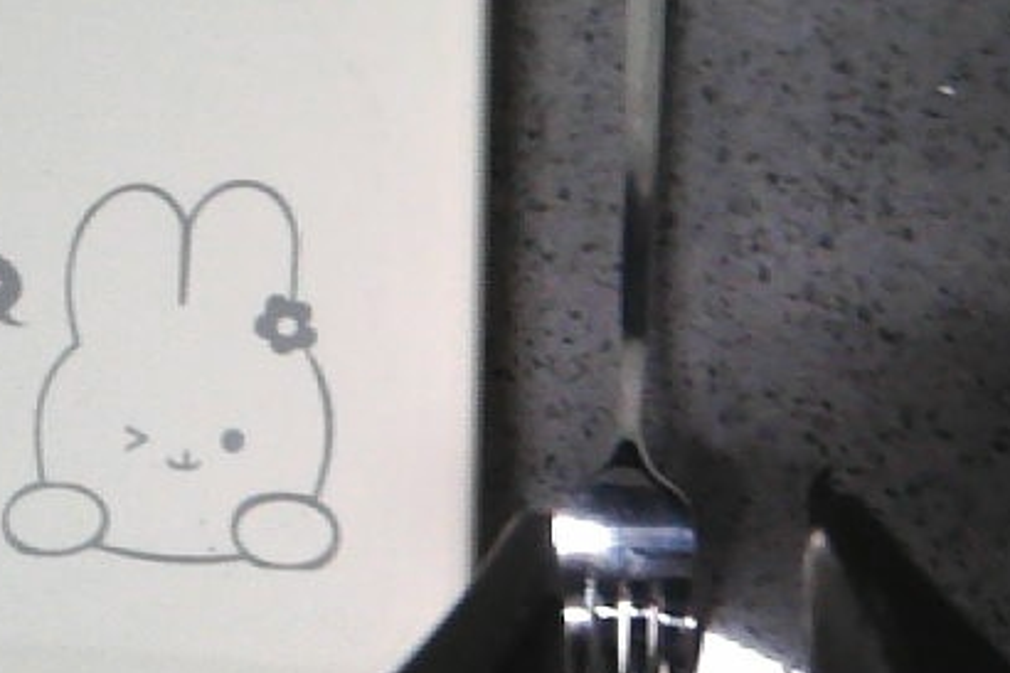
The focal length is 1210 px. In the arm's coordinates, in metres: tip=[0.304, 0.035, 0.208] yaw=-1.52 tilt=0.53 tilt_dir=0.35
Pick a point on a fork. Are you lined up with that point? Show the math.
Fork: pixel (626, 543)
Going straight down, the gripper lands at: (784, 523)
Gap right in the picture ≈ -0.025 m
Gap up in the picture ≈ -0.002 m
Picture right, in the arm's axes = (cos(yaw), sin(yaw)) = (cos(-1.52), sin(-1.52)) = (0.051, -0.999)
Picture up, in the arm's axes = (-sin(yaw), cos(yaw)) = (0.999, 0.051)
Move = gap right × picture right + gap up × picture up = -0.025 × (0.051, -0.999) + (-0.002) × (0.999, 0.051) = (-0.003, 0.025) m
New position = tip + move = (0.304, 0.035) + (-0.003, 0.025) = (0.301, 0.060) m
Distance to move = √((-0.003)² + 0.025²) = 0.025 m
Lined up (within 0.02 m)? 0.025 ≥ 0.02, so no
